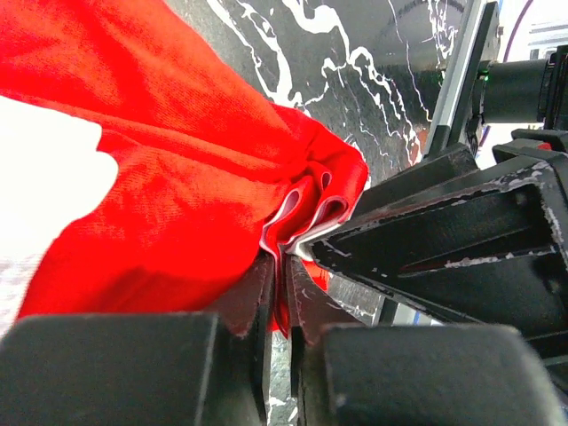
In the direction the gripper is pointing, how far off is the fabric at (211,157)? Measure in millimetres. Use a full sentence. The forward offset of the fabric at (211,157) from the gripper's fingertips along the approach axis is 11 millimetres.
What side-to-side motion aligns the claw with the fabric at (211,157)? Measure in millimetres. Use a full sentence. The left/right gap between the gripper fingers and the fabric at (211,157) measures 24 millimetres left.
